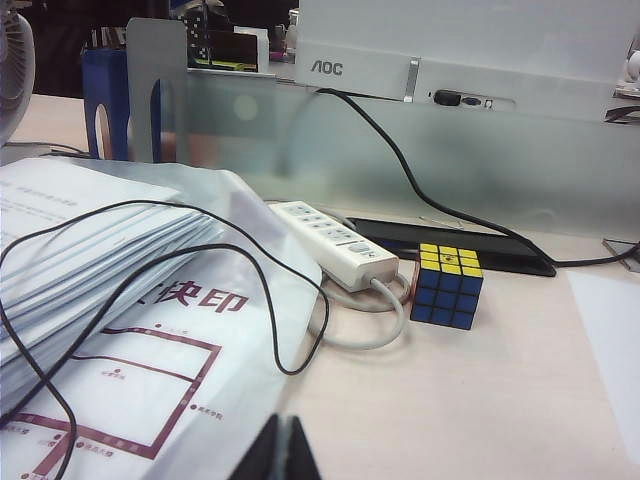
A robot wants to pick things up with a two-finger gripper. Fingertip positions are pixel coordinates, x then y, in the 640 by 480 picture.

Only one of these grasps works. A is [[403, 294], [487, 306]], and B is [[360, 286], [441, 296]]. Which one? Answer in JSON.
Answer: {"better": "A", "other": "finger_hits_object"}

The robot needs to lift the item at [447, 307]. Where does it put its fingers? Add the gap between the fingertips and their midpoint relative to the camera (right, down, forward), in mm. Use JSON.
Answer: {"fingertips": [[403, 280], [482, 292]], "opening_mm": 77, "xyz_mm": [113, 45, 449]}

